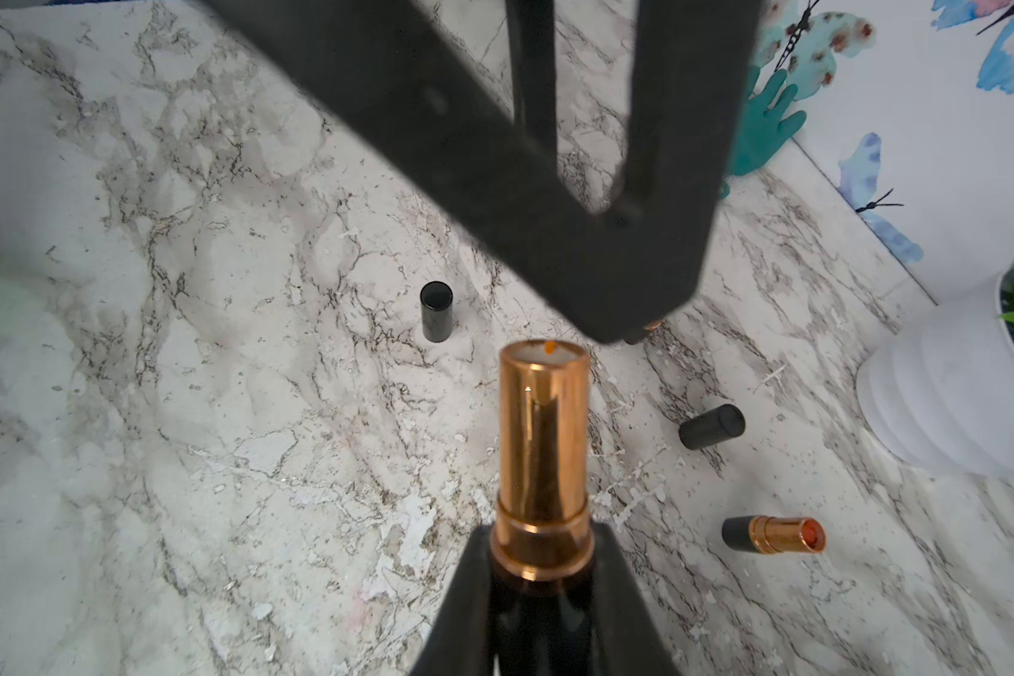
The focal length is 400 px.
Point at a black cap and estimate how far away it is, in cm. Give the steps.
Position in the image: (714, 427)
Opposite edges: (679, 437), (743, 416)
Apparent span = sqrt((743 - 679)^2 + (437 - 416)^2) = 67 px
Actual span ≈ 4.6 cm
Distance from the camera = focal length * actual span / apparent span = 400 * 4.6 / 67 = 27.5 cm
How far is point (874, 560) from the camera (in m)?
0.28
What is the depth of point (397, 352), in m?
0.27
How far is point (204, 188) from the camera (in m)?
0.29
